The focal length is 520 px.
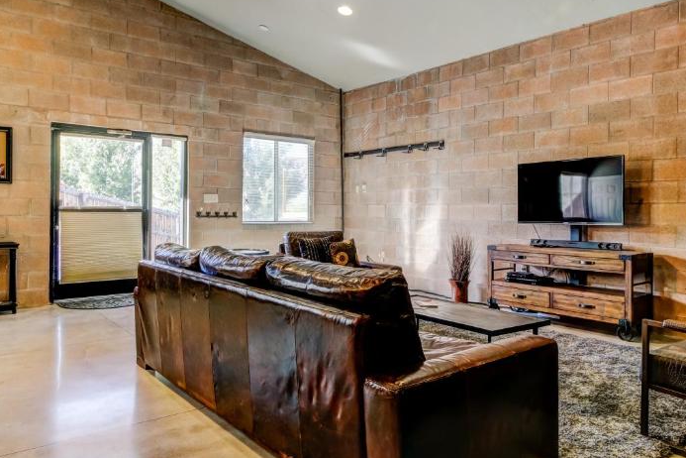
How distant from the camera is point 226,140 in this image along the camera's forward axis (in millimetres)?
7363

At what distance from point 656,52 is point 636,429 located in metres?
3.48

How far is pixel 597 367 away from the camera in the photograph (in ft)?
11.3

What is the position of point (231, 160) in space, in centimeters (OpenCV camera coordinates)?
(-152, -95, 741)

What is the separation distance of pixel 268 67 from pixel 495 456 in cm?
680

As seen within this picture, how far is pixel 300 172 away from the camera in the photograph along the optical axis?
317 inches

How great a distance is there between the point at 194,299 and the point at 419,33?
4.31 meters

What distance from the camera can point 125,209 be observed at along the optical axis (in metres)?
6.74

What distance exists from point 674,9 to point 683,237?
196cm

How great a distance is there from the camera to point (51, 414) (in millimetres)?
2936

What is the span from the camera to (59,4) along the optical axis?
20.4ft

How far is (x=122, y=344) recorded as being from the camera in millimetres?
4375

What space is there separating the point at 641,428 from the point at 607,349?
164 centimetres

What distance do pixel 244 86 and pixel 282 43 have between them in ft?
2.73

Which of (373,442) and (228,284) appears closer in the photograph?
(373,442)

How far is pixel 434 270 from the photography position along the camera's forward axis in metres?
6.68

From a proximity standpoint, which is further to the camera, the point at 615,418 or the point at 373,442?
the point at 615,418

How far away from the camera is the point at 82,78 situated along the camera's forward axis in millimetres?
6357

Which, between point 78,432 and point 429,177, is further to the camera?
point 429,177

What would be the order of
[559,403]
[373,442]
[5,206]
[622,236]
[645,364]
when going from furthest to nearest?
[5,206] > [622,236] > [559,403] > [645,364] > [373,442]

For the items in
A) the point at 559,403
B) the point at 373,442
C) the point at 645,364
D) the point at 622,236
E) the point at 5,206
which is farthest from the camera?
the point at 5,206

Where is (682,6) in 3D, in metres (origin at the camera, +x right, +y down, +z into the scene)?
(2.89, -1.90, 4.20)

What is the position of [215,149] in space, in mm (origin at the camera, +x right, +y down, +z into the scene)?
(-1703, -1081, 7277)
